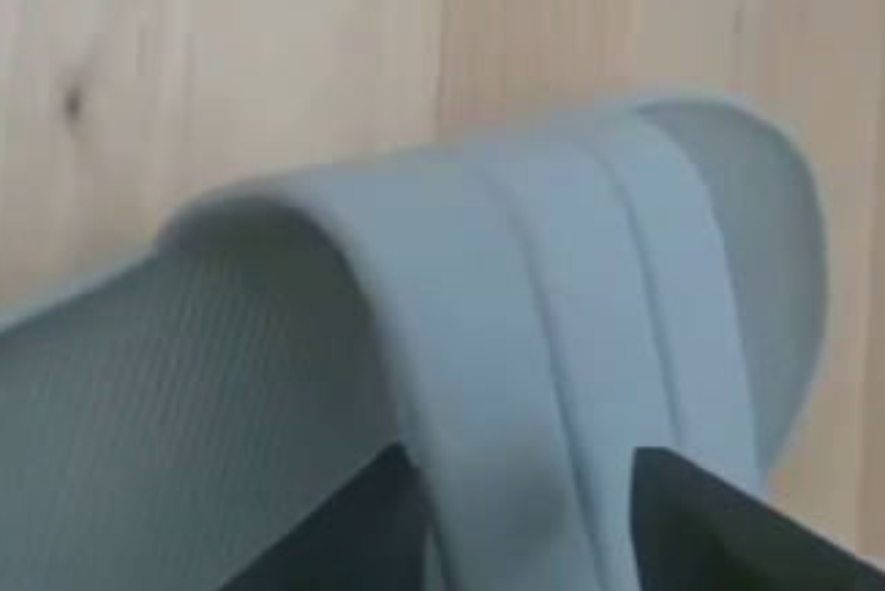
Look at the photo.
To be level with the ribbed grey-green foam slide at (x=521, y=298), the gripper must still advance 0.5 inches.
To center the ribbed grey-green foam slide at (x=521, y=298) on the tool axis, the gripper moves 0.1 inches left and 0.8 inches up.
